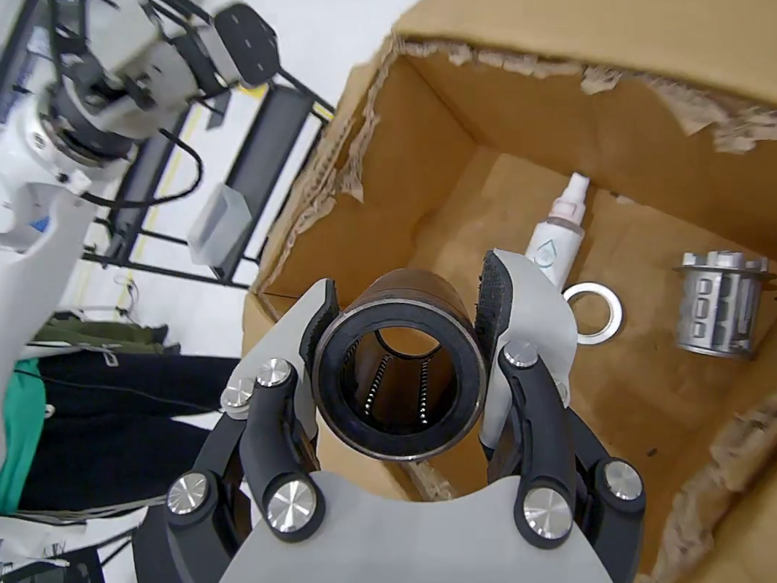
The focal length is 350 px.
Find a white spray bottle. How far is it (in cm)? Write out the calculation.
Location: (562, 230)
Endpoints: (540, 221), (582, 238)
Size in pixels = √((582 − 540)² + (238 − 221)²) = 45 px
Physical size ≈ 3.6 cm
Depth = focal length × physical size / size in pixels = 350 × 3.6 / 45 = 28.0 cm
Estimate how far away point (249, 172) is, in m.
1.218
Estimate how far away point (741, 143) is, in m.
0.136
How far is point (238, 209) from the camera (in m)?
1.166
